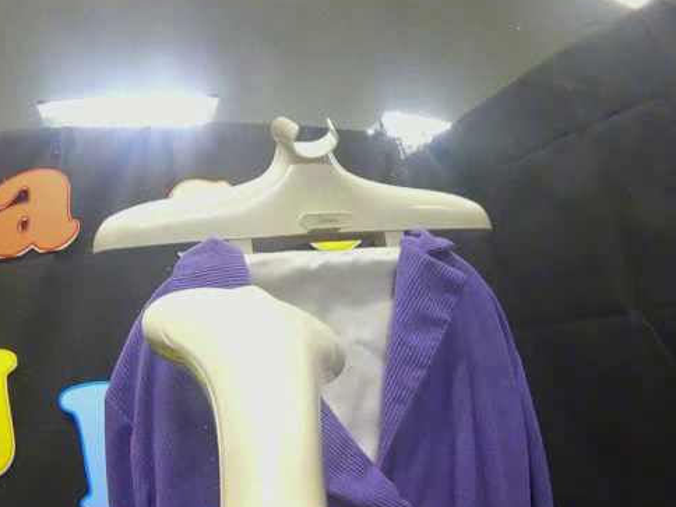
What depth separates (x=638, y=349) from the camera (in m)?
0.639

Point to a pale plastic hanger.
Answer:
[291,207]

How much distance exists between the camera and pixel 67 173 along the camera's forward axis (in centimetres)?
88.3

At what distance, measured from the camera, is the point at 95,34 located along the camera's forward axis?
1.684 meters

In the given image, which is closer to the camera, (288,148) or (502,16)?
(288,148)

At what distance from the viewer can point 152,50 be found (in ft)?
6.358

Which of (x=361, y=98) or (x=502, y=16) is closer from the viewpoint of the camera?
(x=502, y=16)

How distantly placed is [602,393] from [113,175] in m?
1.112

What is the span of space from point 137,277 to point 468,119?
873mm

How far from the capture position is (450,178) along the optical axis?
1.121m

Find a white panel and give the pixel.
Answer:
(347, 326)

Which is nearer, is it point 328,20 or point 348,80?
point 328,20

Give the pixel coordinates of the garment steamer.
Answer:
(270, 504)

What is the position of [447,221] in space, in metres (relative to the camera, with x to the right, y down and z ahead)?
(0.115, -0.041, 0.472)

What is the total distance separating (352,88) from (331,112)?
29.0 cm

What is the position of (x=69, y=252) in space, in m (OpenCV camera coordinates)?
(-0.542, -0.022, 0.821)

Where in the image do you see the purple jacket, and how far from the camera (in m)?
(457, 436), 0.335 m

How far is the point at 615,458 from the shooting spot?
0.624m

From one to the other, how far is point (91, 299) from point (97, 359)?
13.9 centimetres

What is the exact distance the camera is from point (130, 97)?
7.497 ft

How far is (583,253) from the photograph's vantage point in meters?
0.772
